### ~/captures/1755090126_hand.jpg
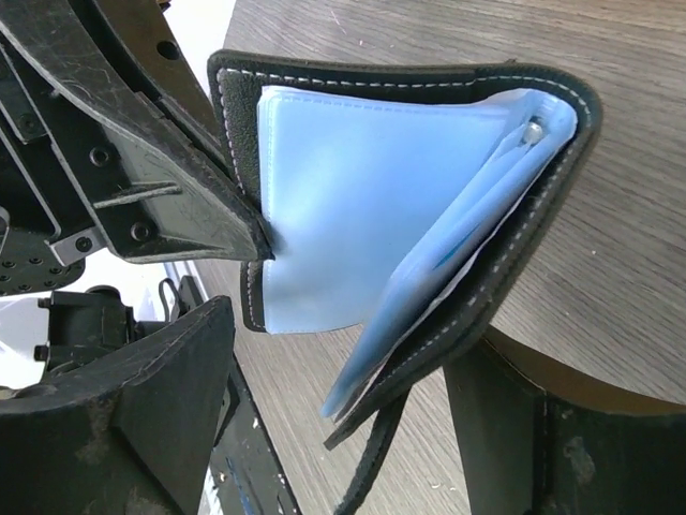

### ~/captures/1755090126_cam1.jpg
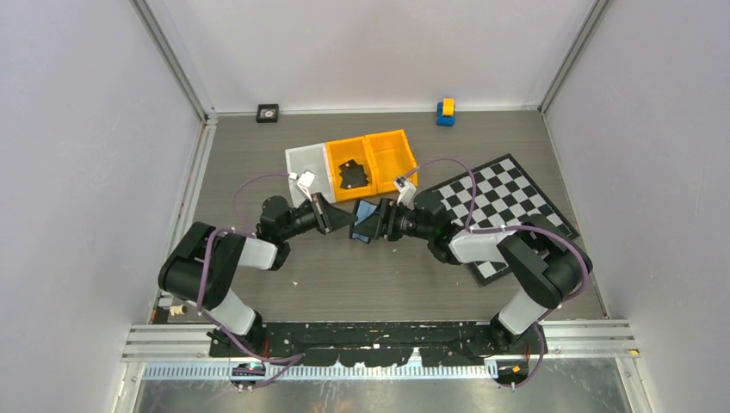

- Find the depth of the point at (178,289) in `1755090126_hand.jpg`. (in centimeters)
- Close to 58.0 centimeters.
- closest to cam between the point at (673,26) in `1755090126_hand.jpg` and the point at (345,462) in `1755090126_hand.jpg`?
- Pretty sure it's the point at (673,26) in `1755090126_hand.jpg`.
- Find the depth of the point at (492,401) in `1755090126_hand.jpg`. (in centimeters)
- It's about 9.5 centimeters away.
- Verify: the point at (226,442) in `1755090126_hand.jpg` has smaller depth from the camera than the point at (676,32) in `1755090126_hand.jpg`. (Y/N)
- N
